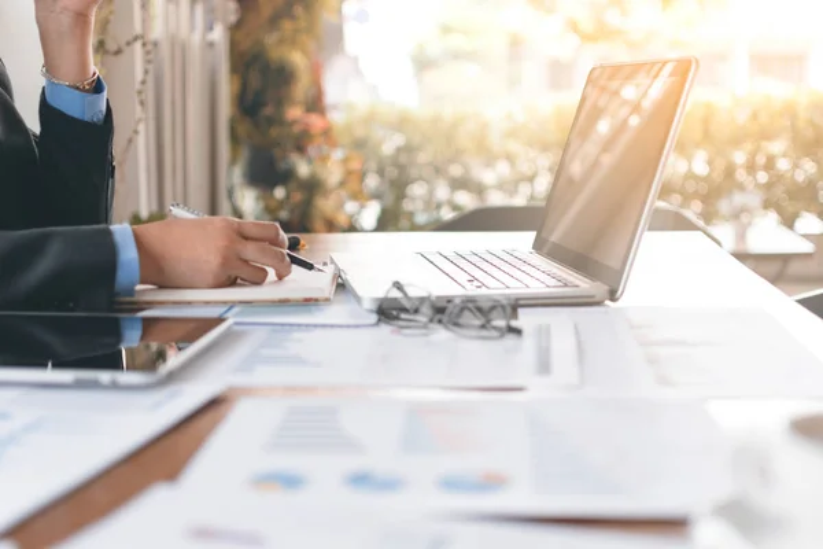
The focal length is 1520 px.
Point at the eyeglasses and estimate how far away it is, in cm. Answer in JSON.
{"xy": [451, 317], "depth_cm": 110.0}
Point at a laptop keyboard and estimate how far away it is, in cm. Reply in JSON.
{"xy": [498, 269], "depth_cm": 131.7}
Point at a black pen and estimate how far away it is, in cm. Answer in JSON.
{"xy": [196, 214], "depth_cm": 134.5}
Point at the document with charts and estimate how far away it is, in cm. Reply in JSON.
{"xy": [471, 453], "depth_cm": 83.5}
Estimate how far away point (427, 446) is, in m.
0.842
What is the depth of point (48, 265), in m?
1.136
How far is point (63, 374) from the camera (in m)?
0.929
